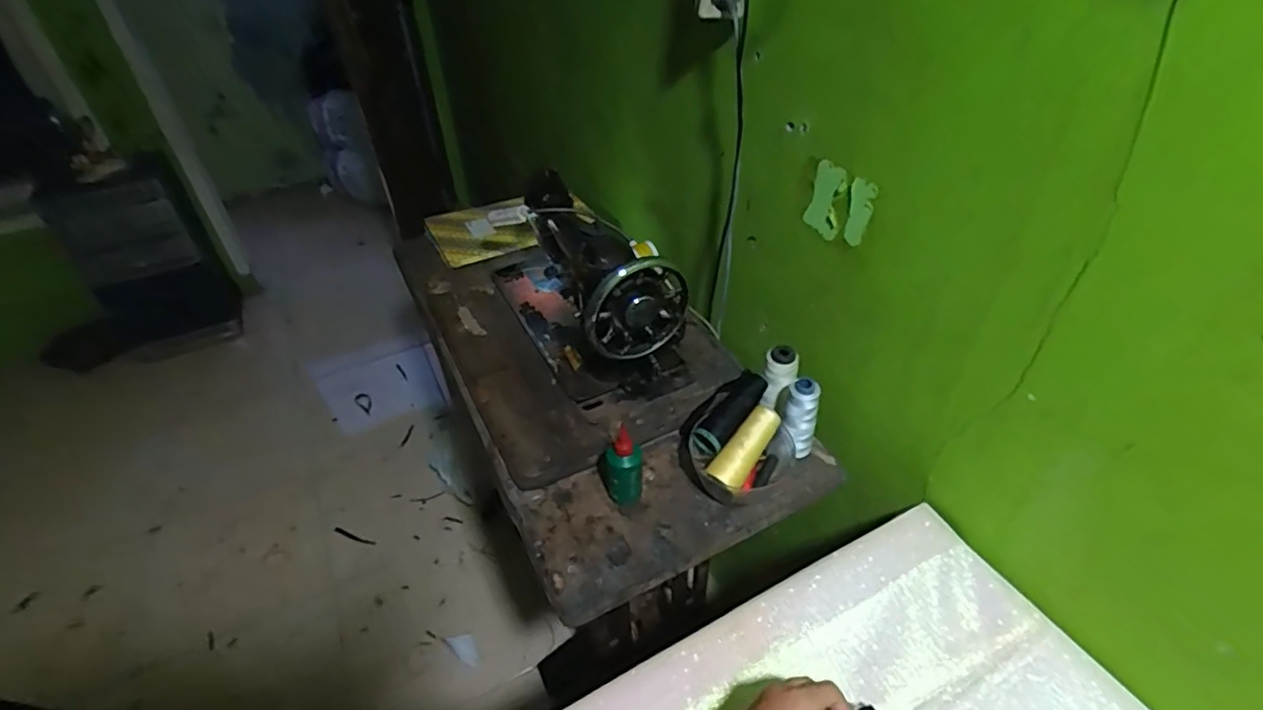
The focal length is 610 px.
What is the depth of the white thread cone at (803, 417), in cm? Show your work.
Endpoints: (808, 377), (796, 458)
True size ≈ 10.0 cm
Size in the image = √((808 - 796)² + (458 - 377)²) = 82 px
Depth = focal length × true size / size in the image = 610 × 10.0 / 82 = 74.4 cm
